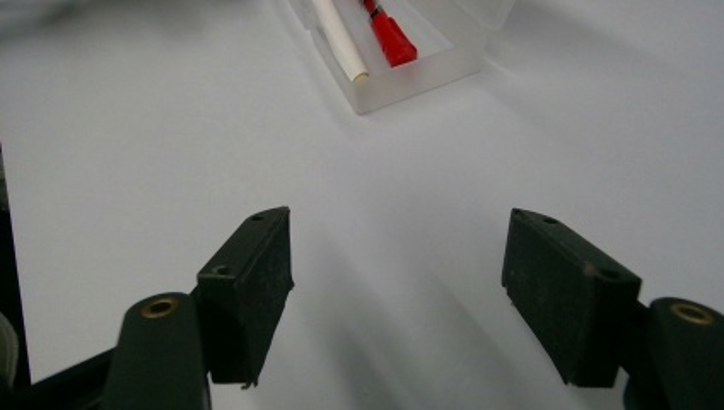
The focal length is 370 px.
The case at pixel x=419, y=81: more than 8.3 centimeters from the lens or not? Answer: Yep
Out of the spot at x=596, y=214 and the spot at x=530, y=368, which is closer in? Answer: The spot at x=530, y=368
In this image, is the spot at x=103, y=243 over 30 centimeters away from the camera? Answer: Nope
